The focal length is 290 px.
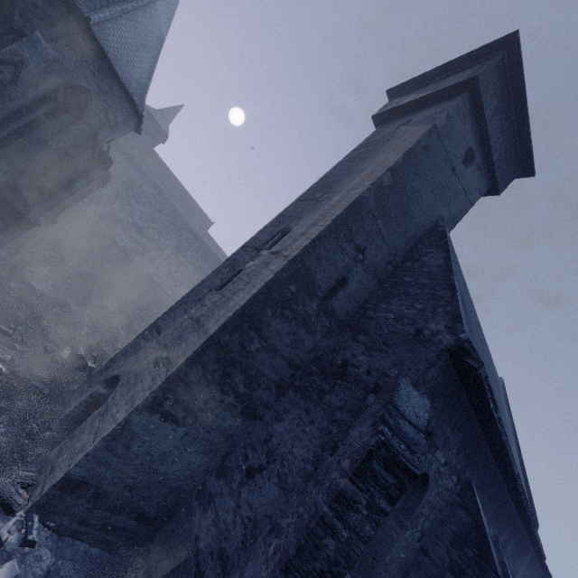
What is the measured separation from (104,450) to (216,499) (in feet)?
7.80

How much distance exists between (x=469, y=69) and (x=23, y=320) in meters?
15.3

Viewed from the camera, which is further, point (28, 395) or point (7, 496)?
point (28, 395)

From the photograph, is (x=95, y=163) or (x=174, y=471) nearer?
(x=174, y=471)

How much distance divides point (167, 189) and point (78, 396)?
3667 centimetres

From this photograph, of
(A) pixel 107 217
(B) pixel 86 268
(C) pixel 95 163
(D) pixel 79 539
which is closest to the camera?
(D) pixel 79 539

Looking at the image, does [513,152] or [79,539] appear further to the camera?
[513,152]

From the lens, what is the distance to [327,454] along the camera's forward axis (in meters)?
5.22

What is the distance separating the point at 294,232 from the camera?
24.4 ft

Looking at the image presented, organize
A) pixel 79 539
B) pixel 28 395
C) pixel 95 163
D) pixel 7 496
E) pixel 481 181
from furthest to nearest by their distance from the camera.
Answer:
pixel 95 163
pixel 481 181
pixel 28 395
pixel 79 539
pixel 7 496

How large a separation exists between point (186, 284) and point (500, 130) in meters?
24.1

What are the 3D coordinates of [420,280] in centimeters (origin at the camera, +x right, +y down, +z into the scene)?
(330, -22, 725)

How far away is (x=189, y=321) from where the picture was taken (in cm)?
687

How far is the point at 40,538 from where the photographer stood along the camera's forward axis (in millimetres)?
4699

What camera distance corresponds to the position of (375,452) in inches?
156

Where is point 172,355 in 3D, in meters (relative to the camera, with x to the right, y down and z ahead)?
(-2.41, 1.38, 6.01)

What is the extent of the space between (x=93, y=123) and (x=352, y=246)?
387 inches

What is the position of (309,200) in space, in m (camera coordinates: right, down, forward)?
(0.62, -2.67, 8.77)

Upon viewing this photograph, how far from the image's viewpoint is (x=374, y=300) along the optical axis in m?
7.65

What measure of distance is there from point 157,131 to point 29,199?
108 ft

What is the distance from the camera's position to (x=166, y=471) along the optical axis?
5.80m

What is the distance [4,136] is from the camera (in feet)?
29.1

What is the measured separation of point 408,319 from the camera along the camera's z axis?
21.4ft
